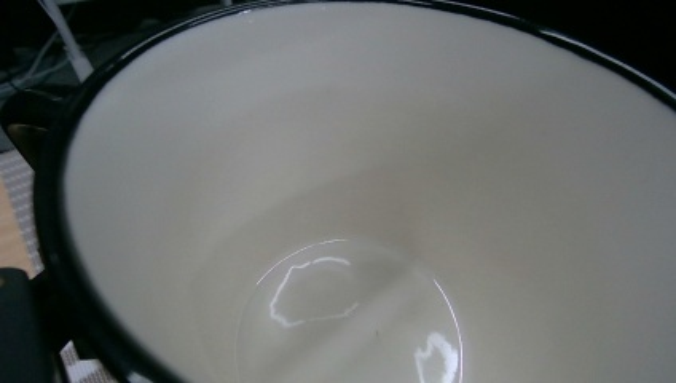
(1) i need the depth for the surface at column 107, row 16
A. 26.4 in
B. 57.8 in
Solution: B.
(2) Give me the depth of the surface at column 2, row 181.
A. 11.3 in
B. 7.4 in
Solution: A.
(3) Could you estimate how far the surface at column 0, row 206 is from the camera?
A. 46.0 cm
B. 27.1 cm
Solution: B.
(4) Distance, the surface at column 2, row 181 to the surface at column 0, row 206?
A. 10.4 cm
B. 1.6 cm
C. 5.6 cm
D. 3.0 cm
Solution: D.
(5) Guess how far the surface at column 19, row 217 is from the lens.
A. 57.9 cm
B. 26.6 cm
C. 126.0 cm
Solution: B.
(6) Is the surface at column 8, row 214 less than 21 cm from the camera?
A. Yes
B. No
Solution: B.
